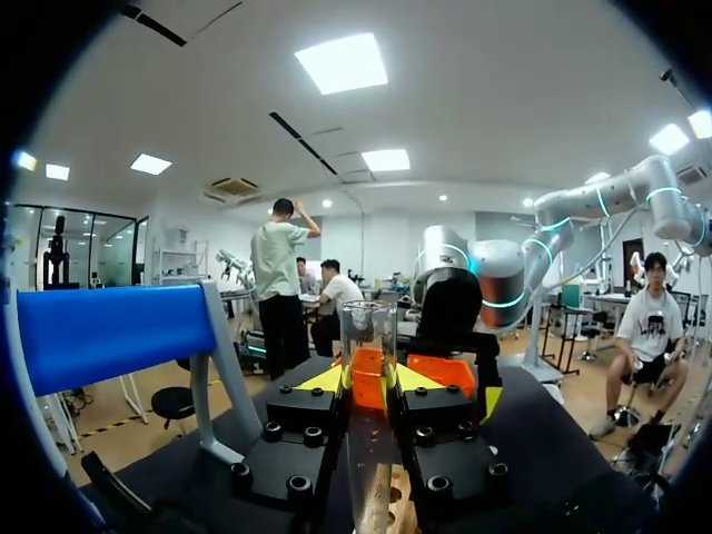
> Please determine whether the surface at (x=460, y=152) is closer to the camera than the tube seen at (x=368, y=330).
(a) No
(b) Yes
(a)
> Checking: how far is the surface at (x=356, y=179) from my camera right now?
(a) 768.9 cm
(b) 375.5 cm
(b)
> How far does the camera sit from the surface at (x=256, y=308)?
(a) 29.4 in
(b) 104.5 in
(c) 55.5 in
(b)
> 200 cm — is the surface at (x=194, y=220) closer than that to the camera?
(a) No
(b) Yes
(a)
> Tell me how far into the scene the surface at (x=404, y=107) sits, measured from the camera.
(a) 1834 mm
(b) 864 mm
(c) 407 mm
(a)
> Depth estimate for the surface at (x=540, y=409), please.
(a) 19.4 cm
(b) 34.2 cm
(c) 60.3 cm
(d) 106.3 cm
(b)
